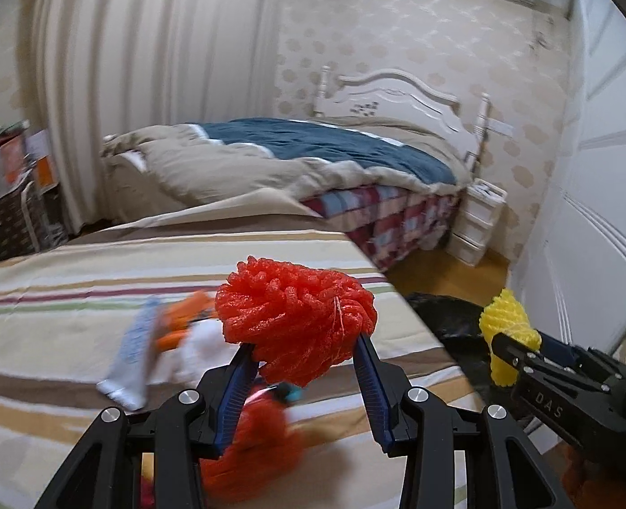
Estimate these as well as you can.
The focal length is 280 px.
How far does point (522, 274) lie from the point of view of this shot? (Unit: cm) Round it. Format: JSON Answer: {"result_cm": 133}
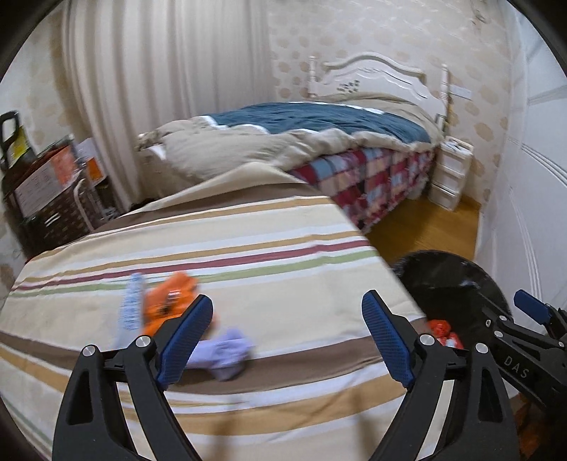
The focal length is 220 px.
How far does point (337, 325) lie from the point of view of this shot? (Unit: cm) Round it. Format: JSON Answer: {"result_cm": 18}
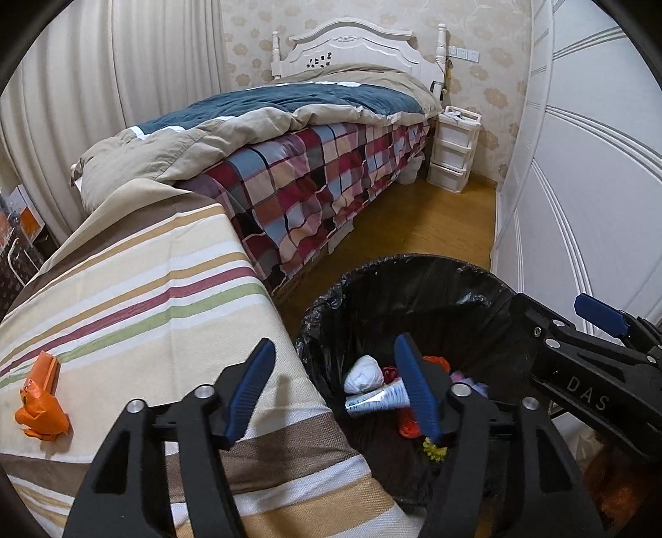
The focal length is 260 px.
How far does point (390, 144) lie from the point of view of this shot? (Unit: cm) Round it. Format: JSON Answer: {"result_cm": 97}
